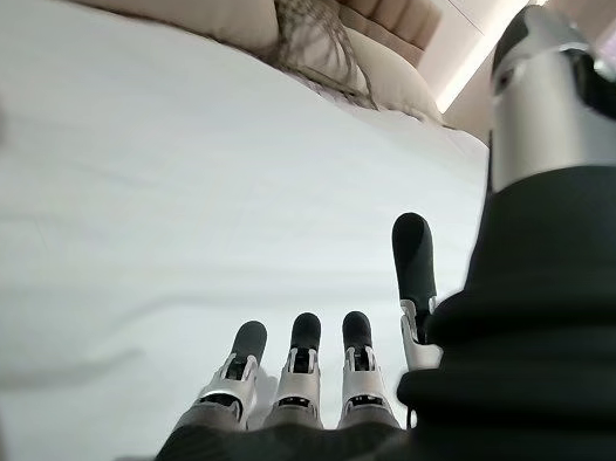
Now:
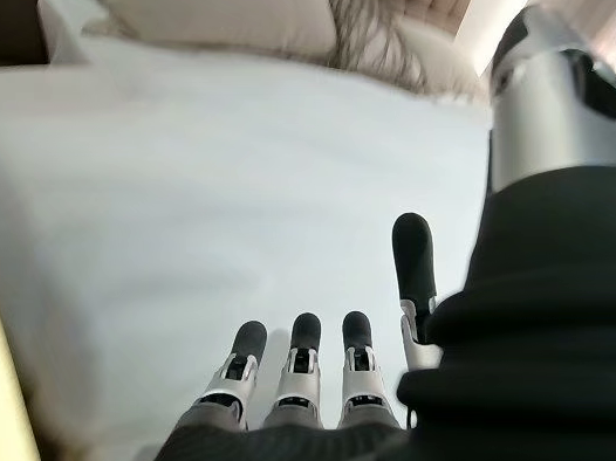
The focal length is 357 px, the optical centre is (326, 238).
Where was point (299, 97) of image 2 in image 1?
[158, 51]
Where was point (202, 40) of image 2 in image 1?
[121, 4]
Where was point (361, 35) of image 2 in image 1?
[304, 35]
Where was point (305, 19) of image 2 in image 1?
[243, 8]
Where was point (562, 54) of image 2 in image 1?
on the gripper
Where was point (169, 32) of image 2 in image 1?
out of view
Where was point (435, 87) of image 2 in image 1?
[379, 101]
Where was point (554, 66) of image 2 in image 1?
on the gripper
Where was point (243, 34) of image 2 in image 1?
[170, 8]
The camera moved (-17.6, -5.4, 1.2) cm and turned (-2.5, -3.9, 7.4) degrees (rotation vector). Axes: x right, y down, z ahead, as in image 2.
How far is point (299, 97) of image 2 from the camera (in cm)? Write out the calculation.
In image 1: (158, 51)
Lens distortion: small
With the camera's turn undone = (158, 51) rotated by (2.5, 3.9, -7.4) degrees = (160, 59)
Shift in x = 160 - 299 = -139 px
Pixels from centre = 160 - 326 = -166 px
Depth = (focal length * move right - pixels from centre * move ahead) / shift = (357 * (-17.6) - (-166) * 1.2) / (-139) = (-6283.2 - (-199.2)) / (-139) = -6084 / (-139) = 43.8 cm
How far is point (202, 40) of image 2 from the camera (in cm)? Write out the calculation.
In image 1: (121, 4)
Lens distortion: small
With the camera's turn undone = (121, 4) rotated by (2.5, 3.9, -7.4) degrees = (118, 18)
Shift in x = 118 - 202 = -84 px
Pixels from centre = 118 - 326 = -208 px
Depth = (focal length * move right - pixels from centre * move ahead) / shift = (357 * (-17.6) - (-208) * 1.2) / (-84) = (-6283.2 - (-249.6)) / (-84) = -6033.6 / (-84) = 71.8 cm
